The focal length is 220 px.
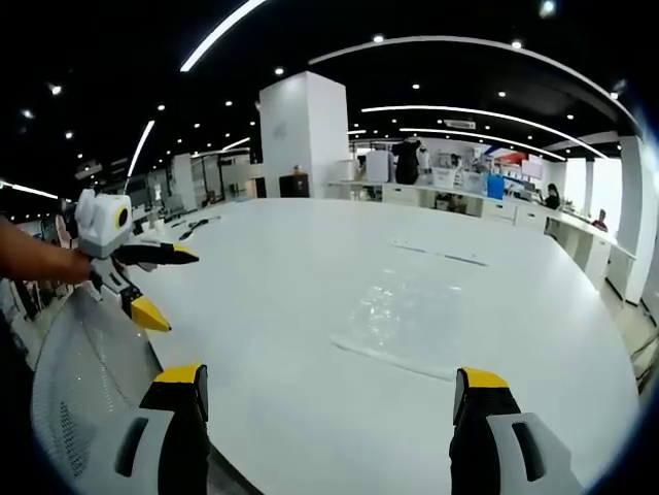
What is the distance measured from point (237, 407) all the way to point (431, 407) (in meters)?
0.207

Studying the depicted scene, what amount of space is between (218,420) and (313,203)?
1.219m

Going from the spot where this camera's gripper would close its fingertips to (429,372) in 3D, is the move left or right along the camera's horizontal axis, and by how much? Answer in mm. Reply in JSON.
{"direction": "right", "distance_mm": 107}

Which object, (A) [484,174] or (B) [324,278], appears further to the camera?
(A) [484,174]

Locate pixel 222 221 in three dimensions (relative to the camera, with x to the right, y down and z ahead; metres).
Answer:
(-0.565, -0.225, 1.026)

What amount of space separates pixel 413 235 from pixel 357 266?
11.34 inches

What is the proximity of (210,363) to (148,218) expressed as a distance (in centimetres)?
514.8

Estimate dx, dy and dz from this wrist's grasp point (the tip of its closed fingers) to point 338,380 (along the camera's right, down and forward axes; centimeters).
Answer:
(-0.2, 7.6, 9.4)

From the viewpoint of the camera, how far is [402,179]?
2.325 metres

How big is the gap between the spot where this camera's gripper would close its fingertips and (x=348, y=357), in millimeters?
138

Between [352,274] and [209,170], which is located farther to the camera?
[209,170]

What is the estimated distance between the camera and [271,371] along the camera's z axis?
0.233 m

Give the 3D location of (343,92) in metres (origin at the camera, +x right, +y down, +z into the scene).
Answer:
(0.214, -2.820, 2.736)

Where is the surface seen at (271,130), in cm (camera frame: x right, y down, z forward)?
(-90.3, -204.3, 277.6)

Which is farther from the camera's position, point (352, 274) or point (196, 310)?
point (352, 274)

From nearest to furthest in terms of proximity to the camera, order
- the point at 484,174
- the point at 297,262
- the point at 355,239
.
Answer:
the point at 297,262 → the point at 355,239 → the point at 484,174

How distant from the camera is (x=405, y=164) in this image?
2.247m

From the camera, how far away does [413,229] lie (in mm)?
715

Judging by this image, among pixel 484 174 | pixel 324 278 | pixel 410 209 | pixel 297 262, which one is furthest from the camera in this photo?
pixel 484 174

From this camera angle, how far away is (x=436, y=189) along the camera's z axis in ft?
6.683

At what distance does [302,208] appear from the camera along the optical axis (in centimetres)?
112.9

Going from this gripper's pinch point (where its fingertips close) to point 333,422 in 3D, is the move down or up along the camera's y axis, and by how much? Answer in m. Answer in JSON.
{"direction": "down", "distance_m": 0.100}

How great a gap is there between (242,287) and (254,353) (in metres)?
0.191

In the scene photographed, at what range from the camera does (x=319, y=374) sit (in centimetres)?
22.9

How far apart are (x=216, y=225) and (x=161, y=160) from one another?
621.2 cm

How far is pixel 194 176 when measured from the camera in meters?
5.056

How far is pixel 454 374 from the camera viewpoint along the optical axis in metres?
0.204
